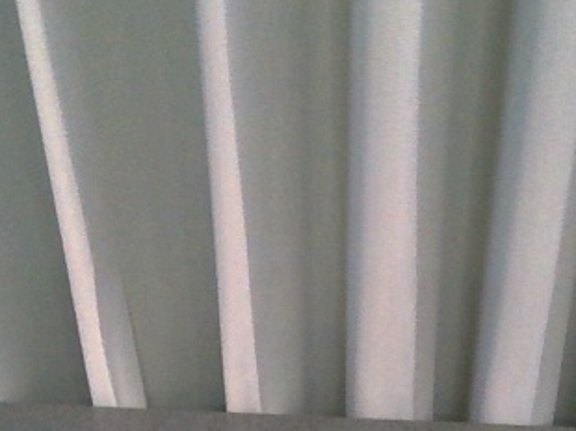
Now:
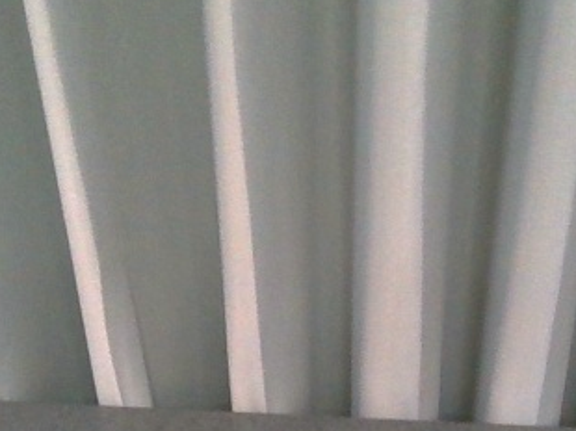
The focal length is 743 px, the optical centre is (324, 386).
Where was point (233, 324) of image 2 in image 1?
[227, 324]
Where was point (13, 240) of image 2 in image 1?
[7, 241]
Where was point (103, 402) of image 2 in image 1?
[97, 403]
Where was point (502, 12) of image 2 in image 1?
[495, 12]
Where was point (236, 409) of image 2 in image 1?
[231, 409]
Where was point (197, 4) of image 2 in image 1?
[191, 5]
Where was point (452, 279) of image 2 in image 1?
[446, 279]
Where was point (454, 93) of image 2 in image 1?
[447, 94]
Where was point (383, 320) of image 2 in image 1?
[378, 320]
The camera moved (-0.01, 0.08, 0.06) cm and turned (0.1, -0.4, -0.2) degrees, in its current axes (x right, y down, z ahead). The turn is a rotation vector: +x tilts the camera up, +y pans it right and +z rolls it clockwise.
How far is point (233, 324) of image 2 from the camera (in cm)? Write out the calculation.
In image 1: (227, 324)
Lens distortion: small
Corrected for the turn = (227, 324) rotated by (-0.1, 0.4, 0.2) degrees = (232, 325)
Disparity in x = 232 - 233 = -1 px, too small to triangulate
Depth ≈ 61.6 cm
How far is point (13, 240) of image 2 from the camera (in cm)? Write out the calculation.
In image 1: (7, 241)
Lens distortion: small
Corrected for the turn = (7, 241) rotated by (-0.1, 0.4, 0.2) degrees = (14, 242)
Disparity in y = 242 - 240 = 2 px, too small to triangulate
Depth ≈ 61.6 cm
